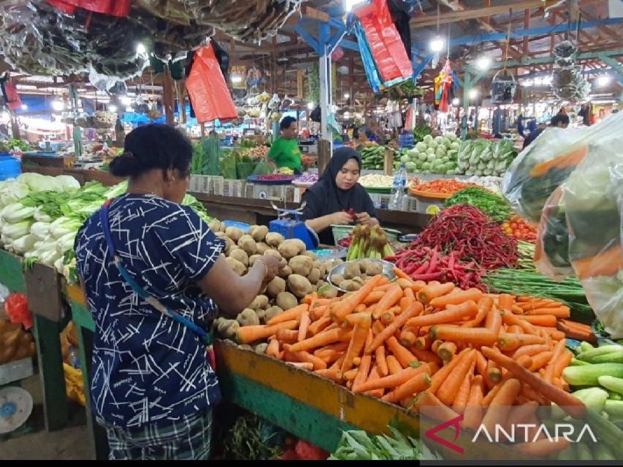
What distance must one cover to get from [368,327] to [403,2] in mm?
4231

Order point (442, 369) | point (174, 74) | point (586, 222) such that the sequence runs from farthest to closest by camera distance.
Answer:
1. point (174, 74)
2. point (442, 369)
3. point (586, 222)

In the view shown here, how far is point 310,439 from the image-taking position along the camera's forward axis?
6.59 feet

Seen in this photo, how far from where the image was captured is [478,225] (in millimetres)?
3166

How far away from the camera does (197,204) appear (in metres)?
4.18

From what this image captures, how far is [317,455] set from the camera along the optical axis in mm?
2318

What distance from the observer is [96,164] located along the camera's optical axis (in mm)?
11329

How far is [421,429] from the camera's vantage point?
159 cm

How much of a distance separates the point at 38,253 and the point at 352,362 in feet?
9.04

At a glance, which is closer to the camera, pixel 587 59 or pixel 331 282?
pixel 331 282

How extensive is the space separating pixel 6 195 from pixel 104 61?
2064 mm

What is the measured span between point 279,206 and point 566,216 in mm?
5340

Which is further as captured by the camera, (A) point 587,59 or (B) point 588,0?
(A) point 587,59

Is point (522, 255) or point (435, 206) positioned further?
point (435, 206)

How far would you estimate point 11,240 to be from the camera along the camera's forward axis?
3.81 m

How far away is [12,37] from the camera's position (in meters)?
3.05

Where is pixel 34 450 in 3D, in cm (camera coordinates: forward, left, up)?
(362, 218, -172)

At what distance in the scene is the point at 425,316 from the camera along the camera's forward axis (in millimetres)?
1933

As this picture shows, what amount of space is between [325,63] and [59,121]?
26.0 meters

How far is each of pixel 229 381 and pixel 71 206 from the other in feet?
7.83

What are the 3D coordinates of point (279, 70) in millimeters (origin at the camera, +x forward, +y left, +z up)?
(14159, 977, 5053)

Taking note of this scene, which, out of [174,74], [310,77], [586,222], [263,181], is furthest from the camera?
[310,77]

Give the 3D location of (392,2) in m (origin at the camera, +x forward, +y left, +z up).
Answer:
(4.82, -0.86, 2.44)
